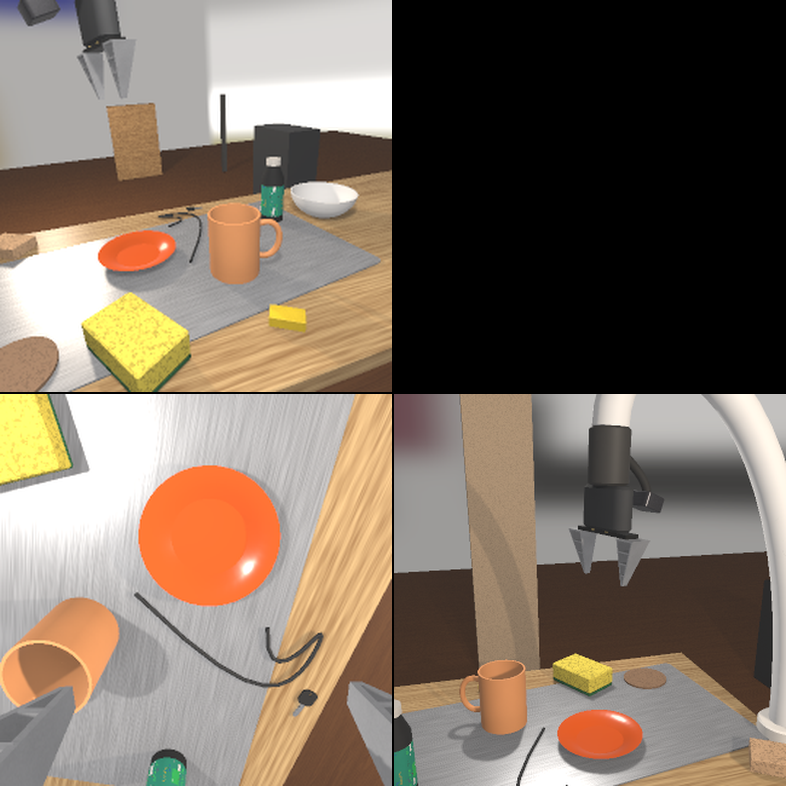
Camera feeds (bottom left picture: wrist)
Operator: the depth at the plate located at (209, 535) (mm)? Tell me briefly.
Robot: Relative to the camera, the plate located at (209, 535) sits at a depth of 376 mm.
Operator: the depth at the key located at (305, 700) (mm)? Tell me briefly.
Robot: Relative to the camera, the key located at (305, 700) sits at a depth of 443 mm.
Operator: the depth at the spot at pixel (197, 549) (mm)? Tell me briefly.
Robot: Relative to the camera, the spot at pixel (197, 549) sits at a depth of 381 mm.
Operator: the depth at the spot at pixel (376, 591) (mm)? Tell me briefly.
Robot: Relative to the camera, the spot at pixel (376, 591) sits at a depth of 396 mm.
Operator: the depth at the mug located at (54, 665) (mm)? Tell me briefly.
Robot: Relative to the camera, the mug located at (54, 665) sits at a depth of 405 mm.
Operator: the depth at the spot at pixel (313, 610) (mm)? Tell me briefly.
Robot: Relative to the camera, the spot at pixel (313, 610) sits at a depth of 406 mm.
